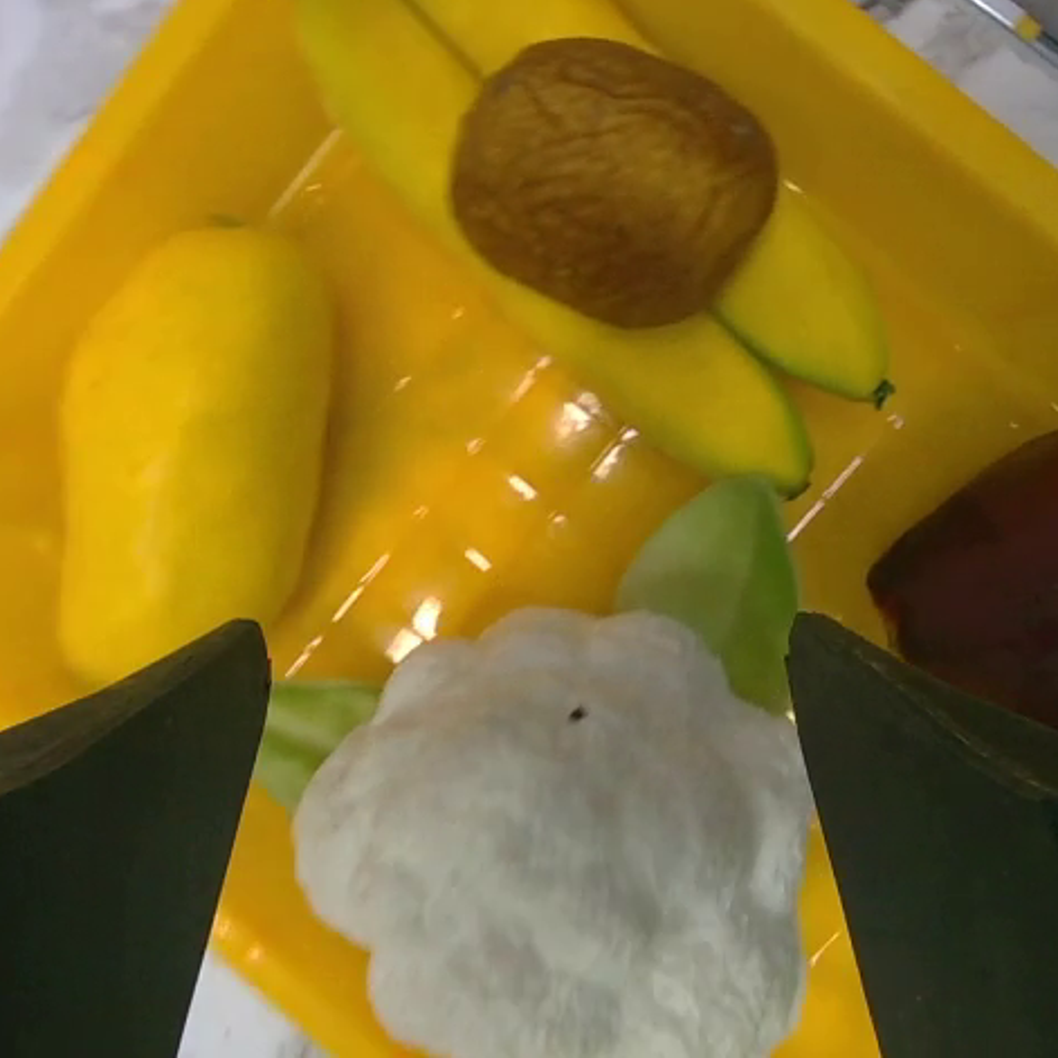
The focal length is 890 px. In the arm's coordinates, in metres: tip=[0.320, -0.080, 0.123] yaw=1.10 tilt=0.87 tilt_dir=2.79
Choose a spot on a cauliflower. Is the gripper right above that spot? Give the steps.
Cauliflower: pixel (558, 834)
Where the gripper would land: (572, 603)
Error right in the image ≈ 0.002 m
Error up in the image ≈ -0.039 m
Image right, in the arm's axes = (cos(yaw), sin(yaw)) = (cos(1.10), sin(1.10)) = (0.454, 0.891)
Image up, in the arm's axes = (-sin(yaw), cos(yaw)) = (-0.891, 0.454)
Move = error right * image right + error up * image up = 0.002 * (0.454, 0.891) + (-0.039) * (-0.891, 0.454) = (0.036, -0.016) m
New position = tip + move = (0.320, -0.080) + (0.036, -0.016) = (0.356, -0.096) m
Length of the move = sqrt(0.036^2 + (-0.016)^2) = 0.039 m
Lined up (within 0.02 m)? 0.039 >= 0.02, so no
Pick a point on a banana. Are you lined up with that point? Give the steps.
Banana: pixel (398, 90)
Where the gripper would land: (572, 603)
Error right in the image ≈ -0.038 m
Error up in the image ≈ 0.120 m
Image right, in the arm's axes = (cos(yaw), sin(yaw)) = (cos(1.10), sin(1.10)) = (0.454, 0.891)
Image up, in the arm's axes = (-sin(yaw), cos(yaw)) = (-0.891, 0.454)
Move = error right * image right + error up * image up = -0.038 * (0.454, 0.891) + 0.120 * (-0.891, 0.454) = (-0.124, 0.021) m
New position = tip + move = (0.320, -0.080) + (-0.124, 0.021) = (0.196, -0.059) m
Length of the move = sqrt((-0.124)^2 + 0.021^2) = 0.126 m
Lined up (within 0.02 m)? 0.126 >= 0.02, so no
